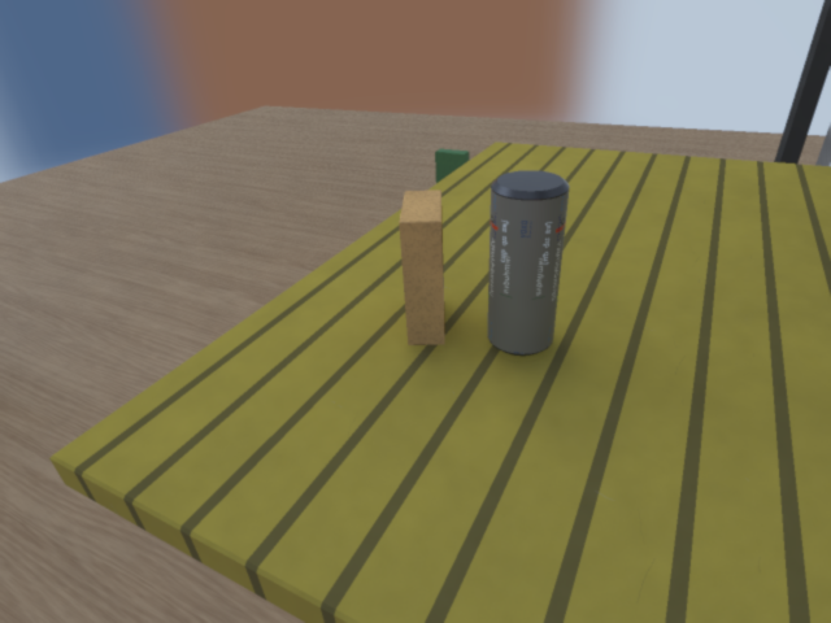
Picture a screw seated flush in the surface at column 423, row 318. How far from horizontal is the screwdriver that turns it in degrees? About 0 degrees.
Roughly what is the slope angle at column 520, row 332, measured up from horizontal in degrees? About 90 degrees.
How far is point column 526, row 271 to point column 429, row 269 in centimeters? About 7.3 centimetres.
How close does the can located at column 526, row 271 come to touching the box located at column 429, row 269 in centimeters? About 3.5 centimetres.
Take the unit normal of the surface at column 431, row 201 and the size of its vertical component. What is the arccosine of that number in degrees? About 0 degrees.
